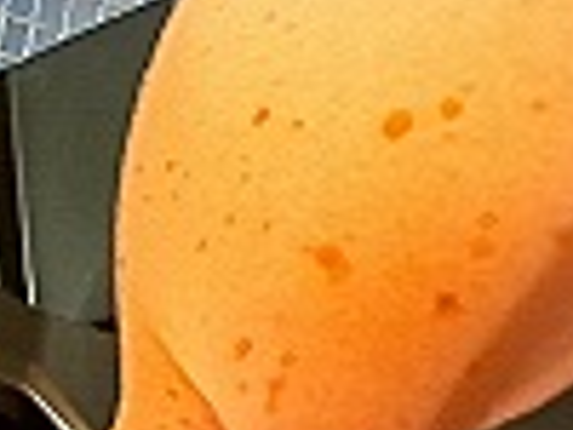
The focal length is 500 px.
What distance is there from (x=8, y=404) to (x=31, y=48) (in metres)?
0.623

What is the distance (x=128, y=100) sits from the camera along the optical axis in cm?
39.8

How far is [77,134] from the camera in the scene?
0.406 metres

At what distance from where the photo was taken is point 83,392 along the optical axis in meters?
0.193

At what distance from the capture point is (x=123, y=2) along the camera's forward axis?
616 millimetres

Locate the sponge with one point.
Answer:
(375, 220)

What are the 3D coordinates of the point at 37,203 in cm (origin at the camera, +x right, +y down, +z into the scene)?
(-21.6, -1.1, 40.7)

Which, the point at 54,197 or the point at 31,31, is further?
the point at 31,31

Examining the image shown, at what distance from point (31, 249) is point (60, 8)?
39.6 cm

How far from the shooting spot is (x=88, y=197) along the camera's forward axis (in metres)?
0.398

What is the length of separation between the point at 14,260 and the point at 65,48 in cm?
19.1

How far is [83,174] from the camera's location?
401mm

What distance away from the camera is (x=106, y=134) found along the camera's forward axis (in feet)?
1.312

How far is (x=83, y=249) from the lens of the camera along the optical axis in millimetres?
396

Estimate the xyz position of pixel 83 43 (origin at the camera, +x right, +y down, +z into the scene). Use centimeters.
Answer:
(-17.6, -15.0, 41.6)

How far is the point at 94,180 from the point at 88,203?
20 mm
